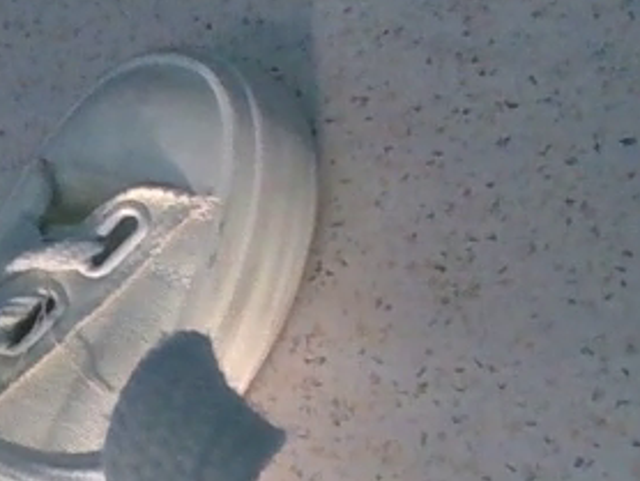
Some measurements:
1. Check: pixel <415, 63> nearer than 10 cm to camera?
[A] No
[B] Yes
[A]
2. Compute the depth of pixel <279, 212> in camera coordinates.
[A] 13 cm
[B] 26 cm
[B]
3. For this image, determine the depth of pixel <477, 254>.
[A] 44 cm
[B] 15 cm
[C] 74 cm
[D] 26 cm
[D]
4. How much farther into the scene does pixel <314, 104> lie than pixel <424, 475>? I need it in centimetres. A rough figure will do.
6 cm
